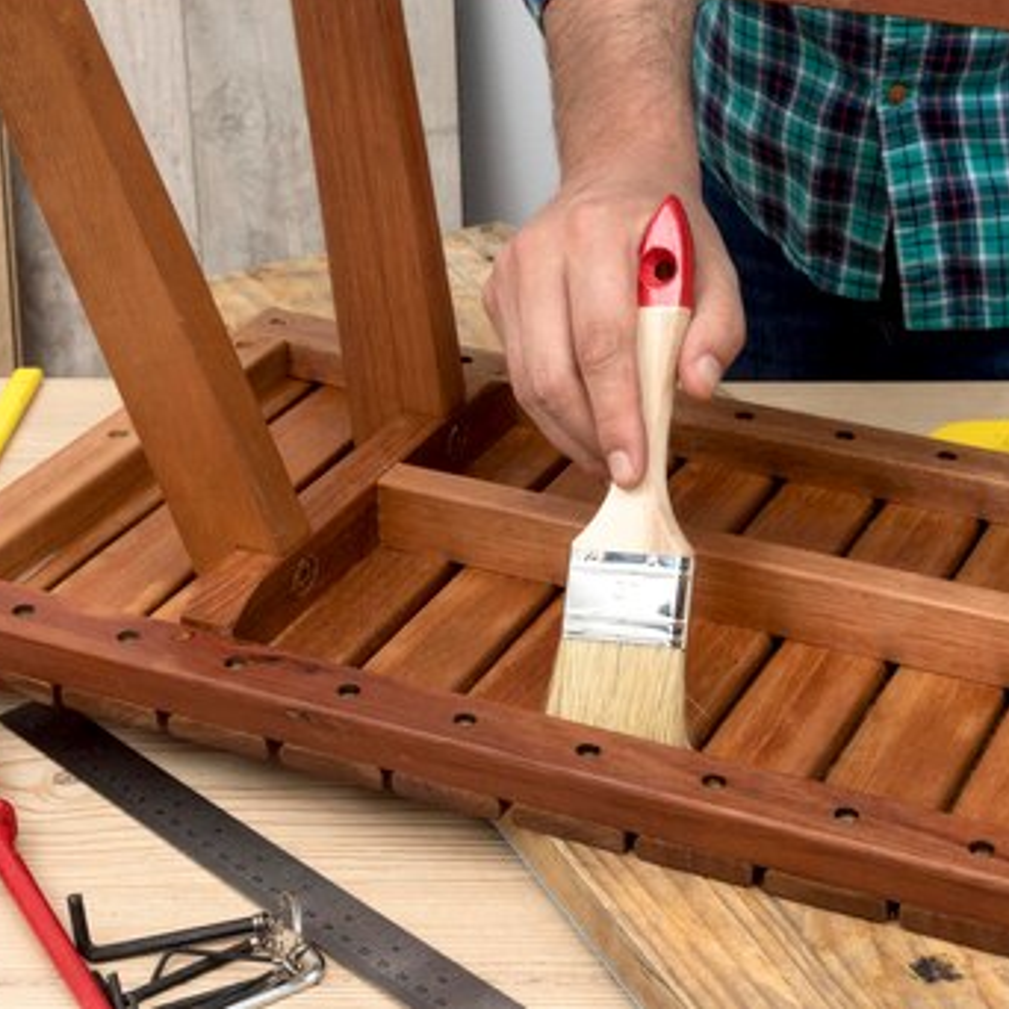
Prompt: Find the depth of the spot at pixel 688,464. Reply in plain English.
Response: It's roughly 1.57 m from the lens.

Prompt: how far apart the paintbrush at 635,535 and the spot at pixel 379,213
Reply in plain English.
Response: They're about 0.24 m apart.

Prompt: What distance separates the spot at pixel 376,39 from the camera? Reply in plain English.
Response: 1.54 m.

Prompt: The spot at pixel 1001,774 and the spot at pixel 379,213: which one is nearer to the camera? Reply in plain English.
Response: That's the spot at pixel 1001,774.

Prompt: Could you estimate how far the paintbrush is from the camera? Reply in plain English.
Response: 1.40 m.

